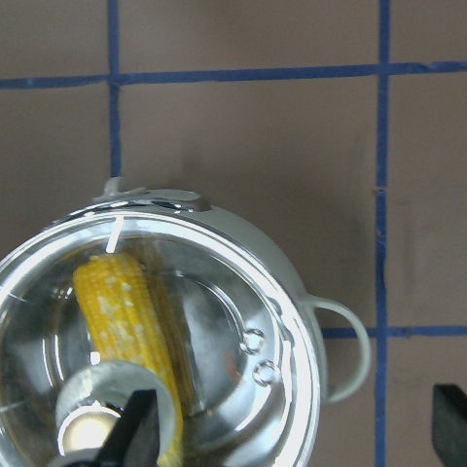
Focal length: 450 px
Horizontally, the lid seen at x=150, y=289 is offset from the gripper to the left.
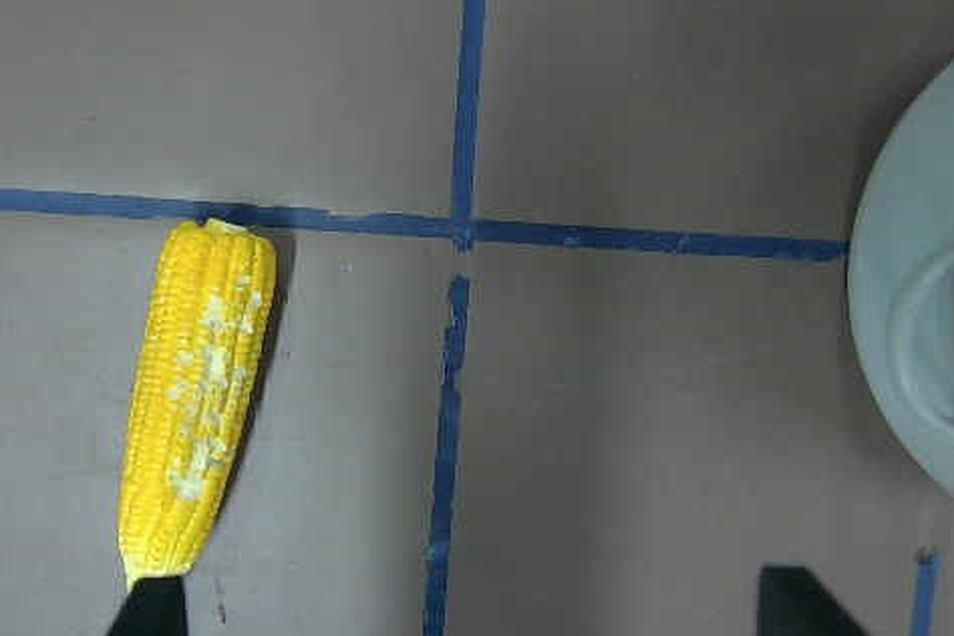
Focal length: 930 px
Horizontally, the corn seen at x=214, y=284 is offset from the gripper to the left.
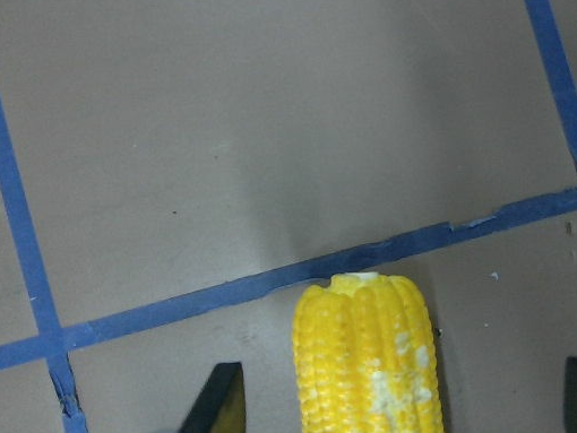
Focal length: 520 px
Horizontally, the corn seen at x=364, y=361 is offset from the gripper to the left.
